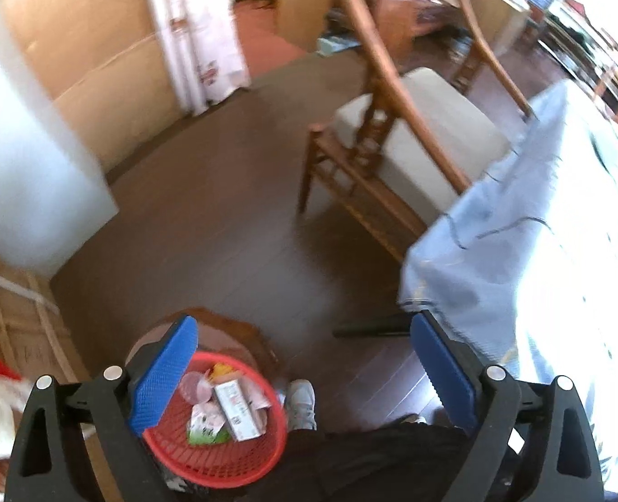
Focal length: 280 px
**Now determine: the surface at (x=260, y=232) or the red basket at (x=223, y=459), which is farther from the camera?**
The surface at (x=260, y=232)

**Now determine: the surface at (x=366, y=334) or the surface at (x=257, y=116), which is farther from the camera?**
The surface at (x=257, y=116)

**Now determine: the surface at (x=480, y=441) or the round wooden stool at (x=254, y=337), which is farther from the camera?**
The round wooden stool at (x=254, y=337)

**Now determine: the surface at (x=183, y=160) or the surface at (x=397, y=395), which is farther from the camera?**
The surface at (x=183, y=160)

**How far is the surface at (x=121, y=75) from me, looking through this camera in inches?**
31.9 inches

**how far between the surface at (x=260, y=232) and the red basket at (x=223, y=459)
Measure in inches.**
31.8 inches

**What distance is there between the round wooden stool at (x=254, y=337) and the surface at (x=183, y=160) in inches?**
35.2 inches

